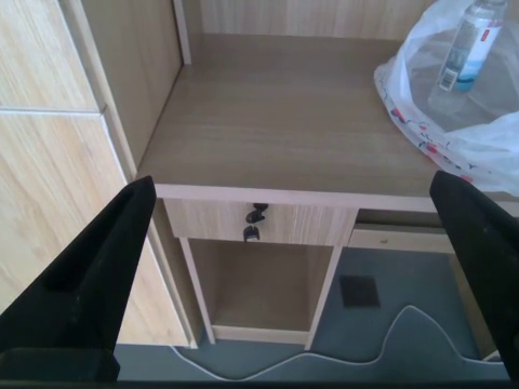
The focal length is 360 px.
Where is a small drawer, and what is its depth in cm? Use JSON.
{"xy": [297, 225], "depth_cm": 56.8}
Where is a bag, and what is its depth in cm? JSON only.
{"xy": [488, 144], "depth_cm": 43.1}
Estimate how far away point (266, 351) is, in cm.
102.7
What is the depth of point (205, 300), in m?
0.85
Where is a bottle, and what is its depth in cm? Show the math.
Location: (482, 17)
Opposite edges: (451, 46), (484, 60)
Size in the image = √((484 − 451)² + (60 − 46)²) = 36 px
Physical size ≈ 5.3 cm
Depth = focal length × physical size ÷ size in the image = 360 × 5.3 ÷ 36 = 53.0 cm
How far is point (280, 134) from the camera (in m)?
0.57
